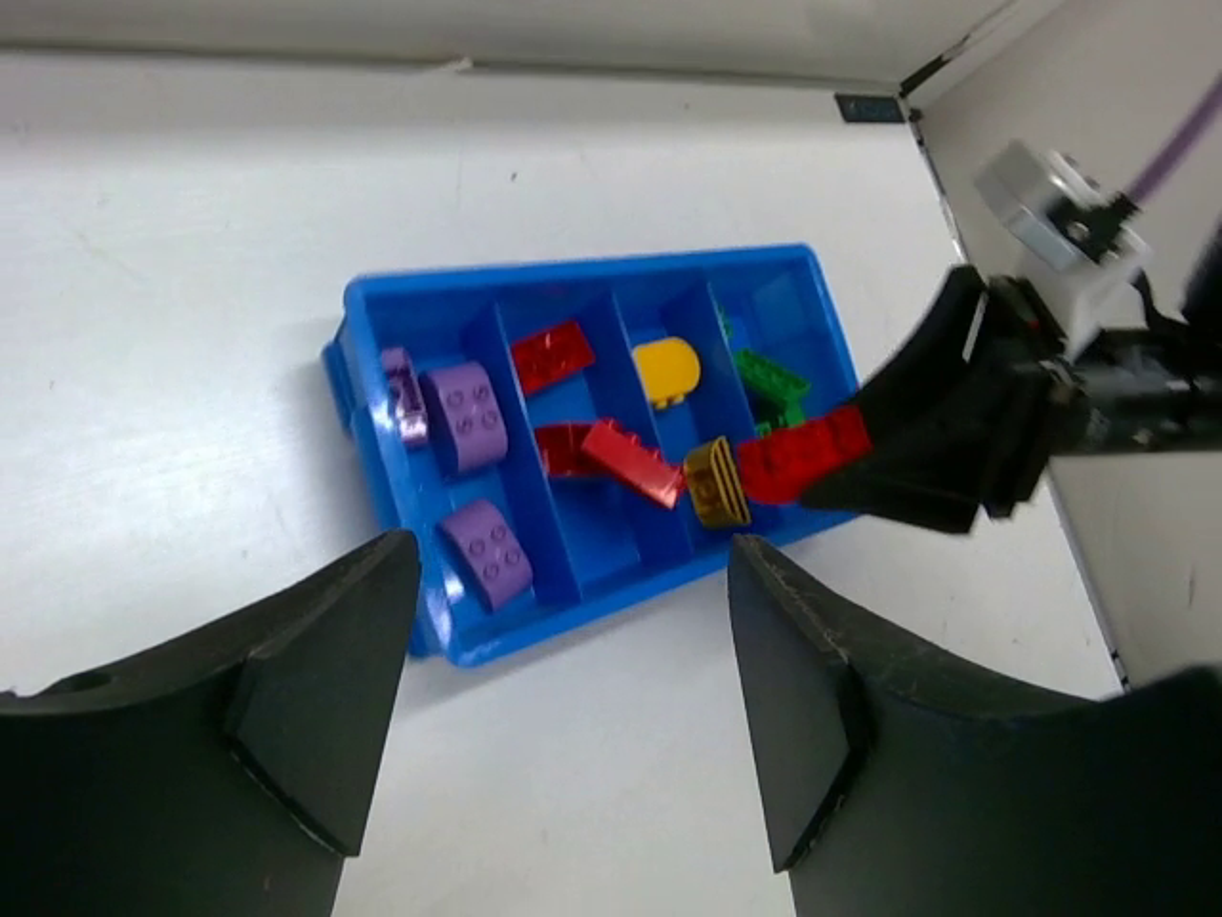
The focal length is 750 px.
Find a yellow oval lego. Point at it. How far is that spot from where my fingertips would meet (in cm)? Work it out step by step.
Where the fingertips would meet: at (569, 550), depth ≈ 14.9 cm
Yellow oval lego: at (669, 363), depth ≈ 51.6 cm
Forward = object depth - fingertip depth = 51.6 - 14.9 = 36.7 cm
Right of the fingertips ≈ 5.5 cm
Down from the fingertips ≈ -8.7 cm
Distance = sqrt(forward^2 + right^2 + down^2) = sqrt(36.7^2 + 5.5^2 + (-8.7)^2) = 38.1 cm
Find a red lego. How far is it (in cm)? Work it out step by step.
Position in the image: (558, 352)
Opposite edges: (539, 333), (560, 378)
Span in the image = sqrt((560 - 539)^2 + (378 - 333)^2) = 50 px
True span ≈ 3.2 cm
Distance = focal length * true span / span in the image = 750 * 3.2 / 50 = 48.0 cm
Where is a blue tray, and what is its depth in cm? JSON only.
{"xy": [604, 549], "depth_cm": 49.6}
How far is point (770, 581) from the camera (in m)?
0.114
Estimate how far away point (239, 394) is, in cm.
40.9
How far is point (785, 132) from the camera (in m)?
0.698
